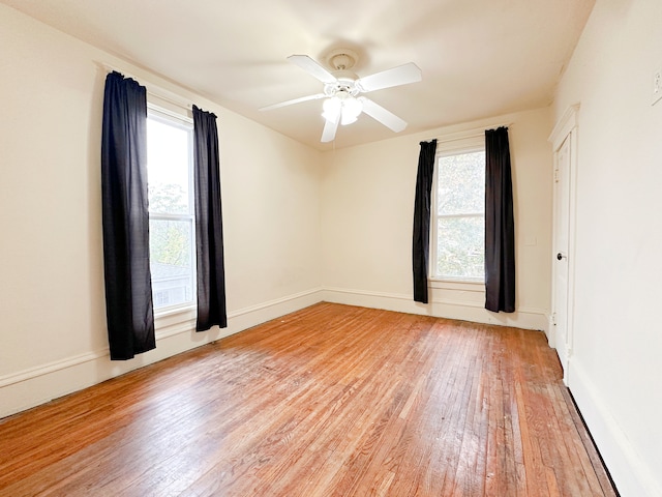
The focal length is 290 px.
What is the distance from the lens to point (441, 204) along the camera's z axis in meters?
4.16

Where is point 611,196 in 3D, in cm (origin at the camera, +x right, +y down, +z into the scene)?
(157, -29, 161)

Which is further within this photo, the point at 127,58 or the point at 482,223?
the point at 482,223

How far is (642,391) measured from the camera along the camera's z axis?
1.25 m

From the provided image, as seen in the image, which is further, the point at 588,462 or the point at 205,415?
the point at 205,415

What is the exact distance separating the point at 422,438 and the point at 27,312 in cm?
276

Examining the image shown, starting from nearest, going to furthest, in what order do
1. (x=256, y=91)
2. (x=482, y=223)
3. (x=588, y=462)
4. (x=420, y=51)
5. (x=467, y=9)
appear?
1. (x=588, y=462)
2. (x=467, y=9)
3. (x=420, y=51)
4. (x=256, y=91)
5. (x=482, y=223)

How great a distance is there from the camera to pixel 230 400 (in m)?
2.12

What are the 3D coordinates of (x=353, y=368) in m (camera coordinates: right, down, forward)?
(0.20, 1.09, 2.62)

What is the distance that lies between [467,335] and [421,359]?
0.96 metres

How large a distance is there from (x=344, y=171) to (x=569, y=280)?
11.4 ft

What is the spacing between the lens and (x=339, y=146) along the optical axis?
486 centimetres

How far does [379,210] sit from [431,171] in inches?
39.0

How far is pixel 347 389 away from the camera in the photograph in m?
2.25

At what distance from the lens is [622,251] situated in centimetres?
148

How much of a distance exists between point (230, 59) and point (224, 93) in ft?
2.17

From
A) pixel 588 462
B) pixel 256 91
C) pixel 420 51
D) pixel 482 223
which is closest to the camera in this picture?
pixel 588 462

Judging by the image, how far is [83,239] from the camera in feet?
7.50

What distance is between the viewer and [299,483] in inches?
55.0

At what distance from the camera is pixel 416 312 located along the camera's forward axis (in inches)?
170

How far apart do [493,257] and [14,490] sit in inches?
172

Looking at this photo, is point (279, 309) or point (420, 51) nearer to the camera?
point (420, 51)

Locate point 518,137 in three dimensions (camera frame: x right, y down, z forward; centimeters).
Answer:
(234, -138, 359)
